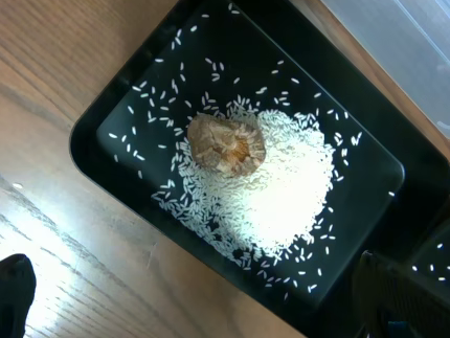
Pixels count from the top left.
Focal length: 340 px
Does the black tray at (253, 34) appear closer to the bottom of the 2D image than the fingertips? no
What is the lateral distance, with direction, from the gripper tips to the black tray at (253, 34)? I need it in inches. 1.9 inches right
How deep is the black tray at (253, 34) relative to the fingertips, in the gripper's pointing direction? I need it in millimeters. 226 millimeters
